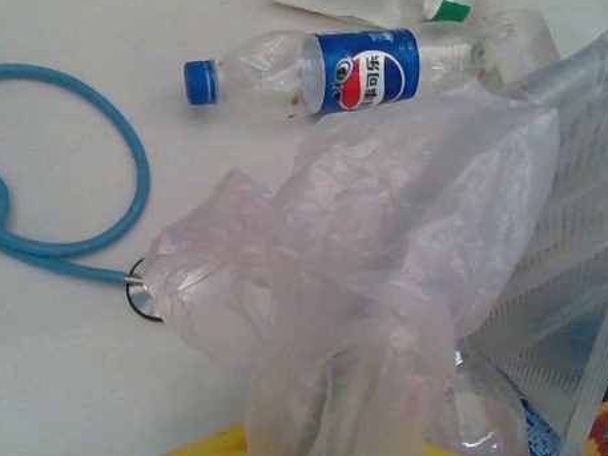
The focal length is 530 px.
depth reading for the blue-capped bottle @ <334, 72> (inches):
15
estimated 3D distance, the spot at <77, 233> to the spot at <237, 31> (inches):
8
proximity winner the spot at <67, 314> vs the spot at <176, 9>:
spot at <67, 314>
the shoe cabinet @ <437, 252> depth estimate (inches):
Can't see any shoe cabinet
